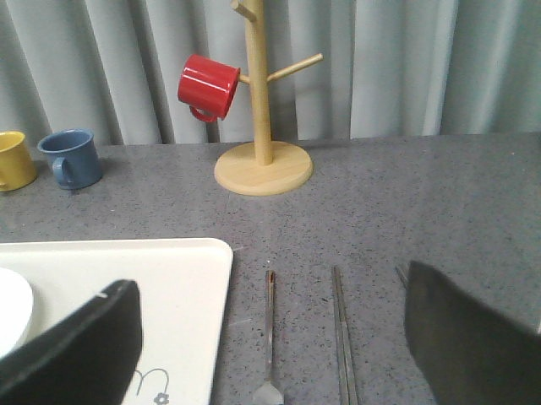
Q1. what's the in-plane offset to the spoon at (271, 391) from the tool tip's line
A1. Approximately 1 millimeter to the left and 196 millimeters down.

Q2. whats the distance to the tray at (181, 274) from the gripper fingers
A2. The gap is 352 millimeters.

Q3. Forward gap along the gripper's axis between gripper tips and the spoon at (271, 391)?
A3. 160 millimeters from the fingertips.

